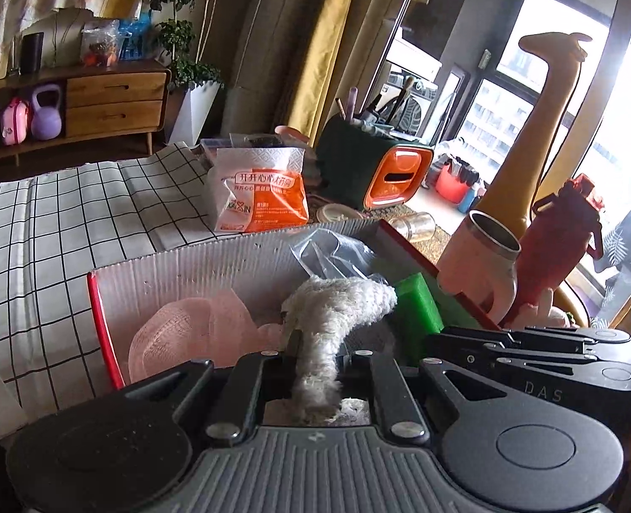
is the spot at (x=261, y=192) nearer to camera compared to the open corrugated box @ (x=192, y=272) No.
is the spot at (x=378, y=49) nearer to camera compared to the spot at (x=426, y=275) No.
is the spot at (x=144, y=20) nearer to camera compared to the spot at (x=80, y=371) No.
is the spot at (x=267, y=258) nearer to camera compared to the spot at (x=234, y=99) Yes.
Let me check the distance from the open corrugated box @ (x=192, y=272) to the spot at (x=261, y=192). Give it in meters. 0.183 meters.
